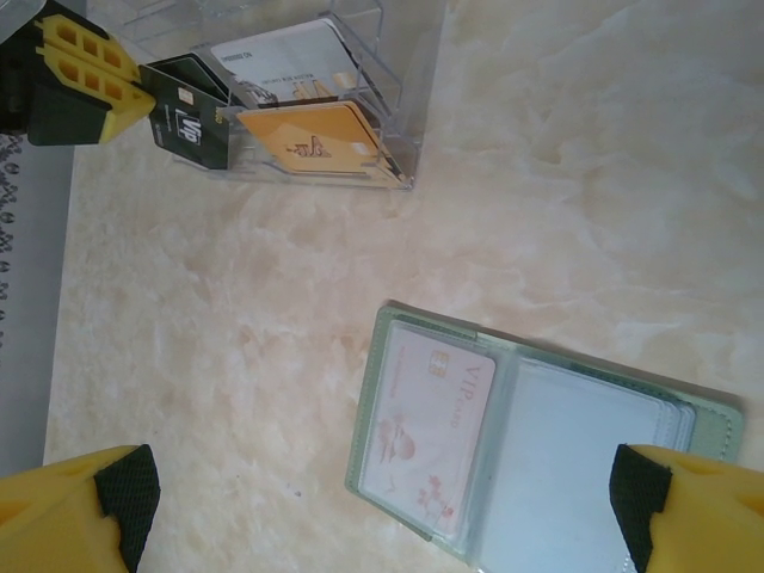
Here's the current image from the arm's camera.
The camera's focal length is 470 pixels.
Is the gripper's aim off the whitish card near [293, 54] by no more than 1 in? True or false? False.
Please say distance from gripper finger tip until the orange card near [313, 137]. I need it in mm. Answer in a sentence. The Euclidean distance from the gripper fingertips to the orange card near [313, 137] is 191 mm.
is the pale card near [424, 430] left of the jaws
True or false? False.
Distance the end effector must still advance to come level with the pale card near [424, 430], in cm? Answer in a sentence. The approach depth from the fingertips to the pale card near [424, 430] is about 10.6 cm.
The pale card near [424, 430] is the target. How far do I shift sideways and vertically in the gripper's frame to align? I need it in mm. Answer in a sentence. Aligning the claw with the pale card near [424, 430] in the end effector's frame takes 20 mm to the right and 86 mm down.
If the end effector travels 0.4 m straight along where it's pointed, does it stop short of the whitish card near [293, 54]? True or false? False.
